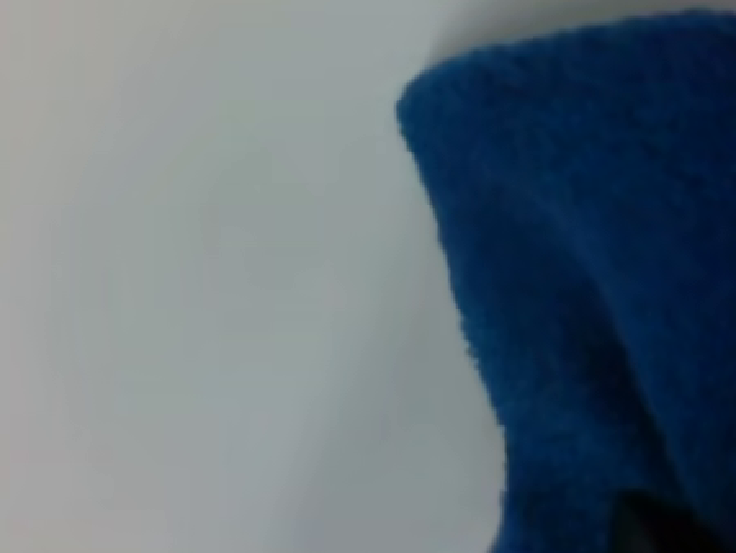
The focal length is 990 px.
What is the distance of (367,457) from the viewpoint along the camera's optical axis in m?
0.151

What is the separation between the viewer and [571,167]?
0.422ft

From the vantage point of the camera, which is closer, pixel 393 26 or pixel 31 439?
pixel 393 26

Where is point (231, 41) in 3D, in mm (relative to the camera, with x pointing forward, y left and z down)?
(146, 20, -34)

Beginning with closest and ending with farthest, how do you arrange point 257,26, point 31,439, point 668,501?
point 668,501 < point 257,26 < point 31,439

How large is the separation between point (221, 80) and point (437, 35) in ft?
0.107

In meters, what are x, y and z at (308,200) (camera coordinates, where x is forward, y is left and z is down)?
(0.146, 0.009, -0.011)

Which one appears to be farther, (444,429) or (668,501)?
(444,429)

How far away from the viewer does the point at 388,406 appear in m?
0.149

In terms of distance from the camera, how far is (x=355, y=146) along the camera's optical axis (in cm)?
14.3

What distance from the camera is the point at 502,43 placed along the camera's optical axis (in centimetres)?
13.4

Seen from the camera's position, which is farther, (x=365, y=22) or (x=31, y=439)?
(x=31, y=439)

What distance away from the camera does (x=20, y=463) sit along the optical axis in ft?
0.546

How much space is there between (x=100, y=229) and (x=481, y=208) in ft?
0.200

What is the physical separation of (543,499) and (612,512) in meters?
0.013

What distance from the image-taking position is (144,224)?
15.4 cm

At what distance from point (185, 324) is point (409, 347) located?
0.036 m

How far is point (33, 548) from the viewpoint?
168 mm

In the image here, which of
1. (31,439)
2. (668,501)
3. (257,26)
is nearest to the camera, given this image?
(668,501)

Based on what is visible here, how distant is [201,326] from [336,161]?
0.111 ft

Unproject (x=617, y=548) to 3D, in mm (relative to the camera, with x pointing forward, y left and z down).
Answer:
(118, -29, 32)

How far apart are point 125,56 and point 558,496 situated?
0.295ft

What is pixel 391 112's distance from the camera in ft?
0.464
